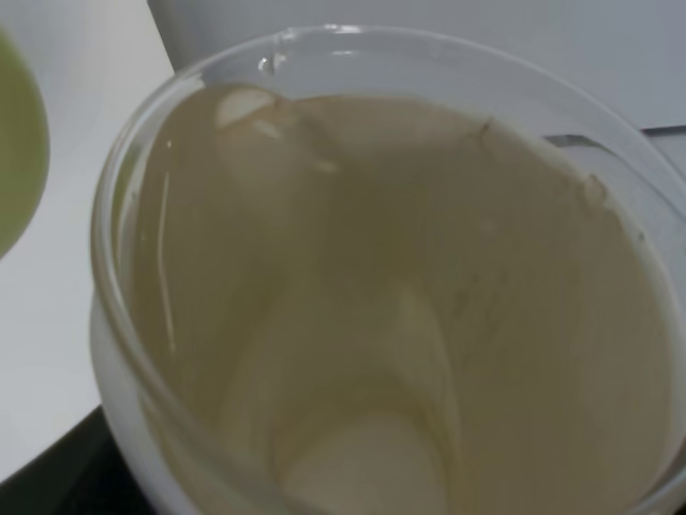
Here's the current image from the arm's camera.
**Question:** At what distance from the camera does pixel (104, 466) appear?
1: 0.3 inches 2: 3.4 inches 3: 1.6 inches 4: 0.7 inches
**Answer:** 2

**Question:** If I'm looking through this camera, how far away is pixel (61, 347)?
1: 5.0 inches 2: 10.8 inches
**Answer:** 2

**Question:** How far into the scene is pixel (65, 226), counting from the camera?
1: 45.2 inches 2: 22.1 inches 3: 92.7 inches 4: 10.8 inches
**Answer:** 4

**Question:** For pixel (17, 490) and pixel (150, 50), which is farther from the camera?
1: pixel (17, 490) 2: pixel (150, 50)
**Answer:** 2

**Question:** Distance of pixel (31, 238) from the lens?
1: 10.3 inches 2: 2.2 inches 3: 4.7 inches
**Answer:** 1

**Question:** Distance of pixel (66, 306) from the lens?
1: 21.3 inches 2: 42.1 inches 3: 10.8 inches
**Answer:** 3

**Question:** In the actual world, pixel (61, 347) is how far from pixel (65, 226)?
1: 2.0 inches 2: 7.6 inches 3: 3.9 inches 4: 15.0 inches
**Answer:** 1

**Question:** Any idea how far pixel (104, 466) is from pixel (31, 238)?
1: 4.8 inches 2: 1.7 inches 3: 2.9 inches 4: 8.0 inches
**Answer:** 4

